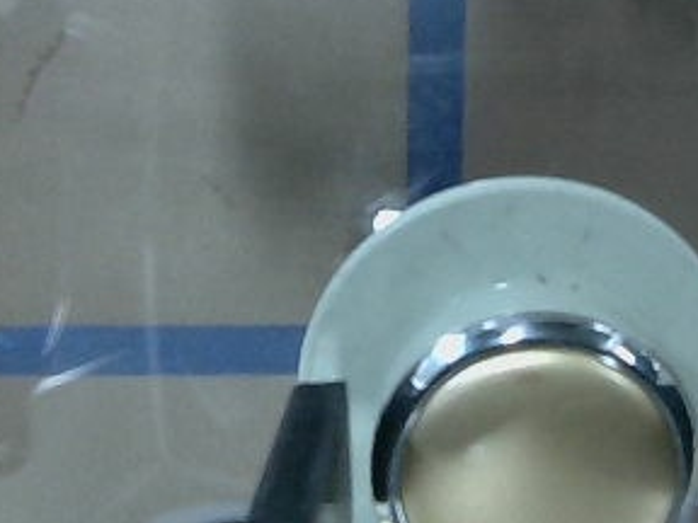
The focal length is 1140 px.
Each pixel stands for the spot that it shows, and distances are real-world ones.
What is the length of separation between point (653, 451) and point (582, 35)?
0.267 feet

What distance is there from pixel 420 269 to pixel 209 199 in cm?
6.0

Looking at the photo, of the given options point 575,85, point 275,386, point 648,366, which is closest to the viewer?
point 648,366

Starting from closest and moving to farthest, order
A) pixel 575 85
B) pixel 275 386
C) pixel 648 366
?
pixel 648 366 → pixel 575 85 → pixel 275 386

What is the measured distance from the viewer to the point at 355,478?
0.163 meters

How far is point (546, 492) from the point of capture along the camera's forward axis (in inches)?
5.80

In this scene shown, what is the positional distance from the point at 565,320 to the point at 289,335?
79mm

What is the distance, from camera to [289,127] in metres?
0.202

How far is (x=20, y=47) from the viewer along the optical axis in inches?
7.85

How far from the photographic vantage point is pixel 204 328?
21.5 cm

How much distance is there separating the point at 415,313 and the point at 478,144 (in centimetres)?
5.6

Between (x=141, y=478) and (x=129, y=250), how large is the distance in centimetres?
4.6

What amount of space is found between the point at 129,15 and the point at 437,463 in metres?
0.098

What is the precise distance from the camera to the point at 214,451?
8.78 inches

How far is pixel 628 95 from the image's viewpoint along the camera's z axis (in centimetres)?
19.8

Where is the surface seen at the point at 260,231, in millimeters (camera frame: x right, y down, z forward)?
(-16, -6, 209)

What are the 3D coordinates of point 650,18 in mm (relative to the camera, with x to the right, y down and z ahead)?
(53, -43, 193)

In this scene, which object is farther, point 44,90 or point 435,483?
point 44,90

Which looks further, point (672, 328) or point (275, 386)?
point (275, 386)

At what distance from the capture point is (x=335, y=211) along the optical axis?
0.680ft

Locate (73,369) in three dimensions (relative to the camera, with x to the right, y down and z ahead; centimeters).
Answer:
(-5.0, 2.0, 21.9)

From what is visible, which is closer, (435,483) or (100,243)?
(435,483)

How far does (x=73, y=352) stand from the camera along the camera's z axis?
0.714ft
